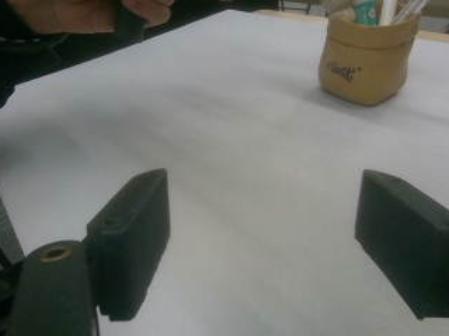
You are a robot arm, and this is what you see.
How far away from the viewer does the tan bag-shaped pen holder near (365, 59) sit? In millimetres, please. Approximately 271 mm.
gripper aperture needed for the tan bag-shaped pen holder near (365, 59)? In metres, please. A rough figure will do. Looks like 0.08 m.
